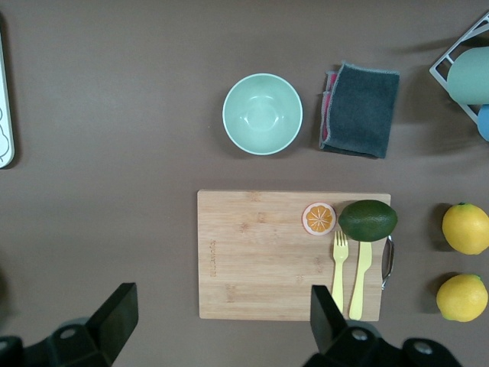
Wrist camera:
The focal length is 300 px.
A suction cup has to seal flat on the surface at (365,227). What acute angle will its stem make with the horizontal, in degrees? 72
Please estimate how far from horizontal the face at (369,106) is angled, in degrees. 5
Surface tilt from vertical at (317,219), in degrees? 89
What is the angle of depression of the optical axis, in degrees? 82
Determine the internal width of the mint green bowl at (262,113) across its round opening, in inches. 4
